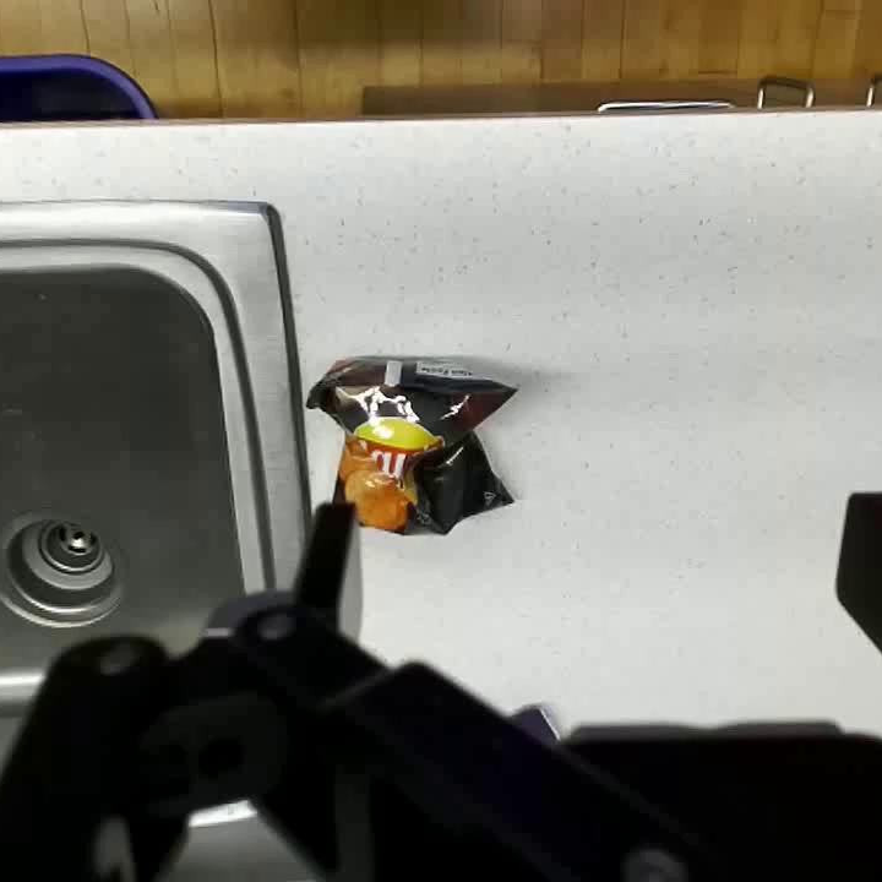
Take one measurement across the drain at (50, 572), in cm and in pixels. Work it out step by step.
True span: about 9.0 cm
Opposite edges: (6, 572), (116, 572)
Span in pixels = 116 - 6 = 110 px
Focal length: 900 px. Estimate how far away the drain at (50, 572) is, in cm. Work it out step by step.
Distance from the camera = focal length * true span / span in pixels = 900 * 9.0 / 110 = 73.6 cm
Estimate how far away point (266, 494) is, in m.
0.589
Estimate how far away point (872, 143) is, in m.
0.520
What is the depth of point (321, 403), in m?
0.523
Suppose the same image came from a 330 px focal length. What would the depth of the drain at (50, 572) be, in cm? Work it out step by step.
Distance from the camera = focal length * true span / span in pixels = 330 * 9.0 / 110 = 27.0 cm
